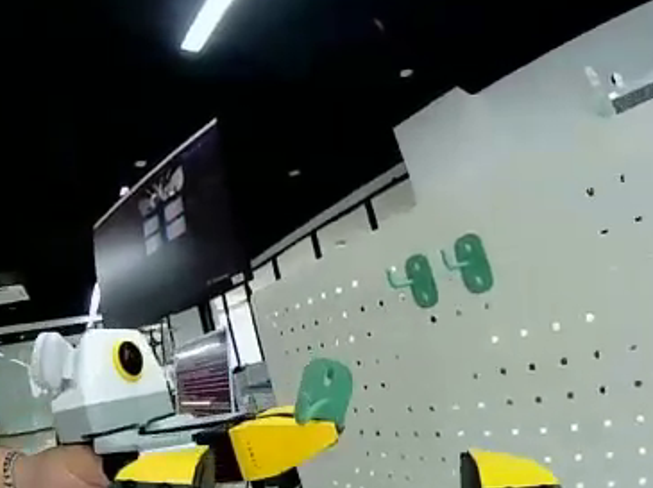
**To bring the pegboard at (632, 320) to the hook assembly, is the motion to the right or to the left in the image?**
left

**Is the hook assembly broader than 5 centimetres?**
no

